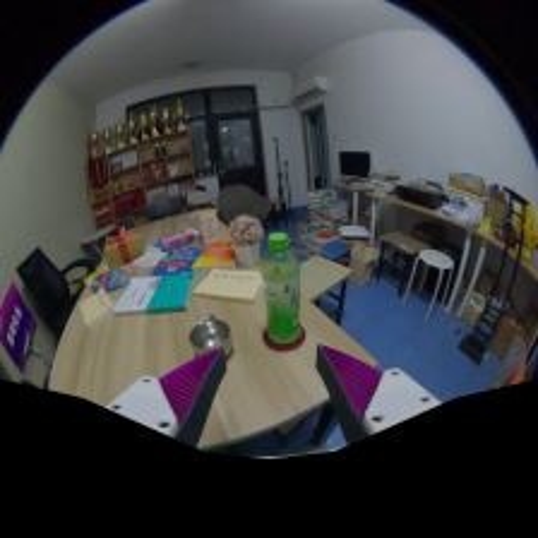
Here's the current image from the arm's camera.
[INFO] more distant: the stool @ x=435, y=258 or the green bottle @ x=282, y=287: stool
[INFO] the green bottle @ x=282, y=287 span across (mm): 53
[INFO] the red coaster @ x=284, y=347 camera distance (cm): 38.3
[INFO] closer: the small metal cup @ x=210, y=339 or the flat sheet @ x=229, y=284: small metal cup
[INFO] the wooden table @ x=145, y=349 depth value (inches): 15.4
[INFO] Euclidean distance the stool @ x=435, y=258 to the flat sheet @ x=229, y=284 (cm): 149.1
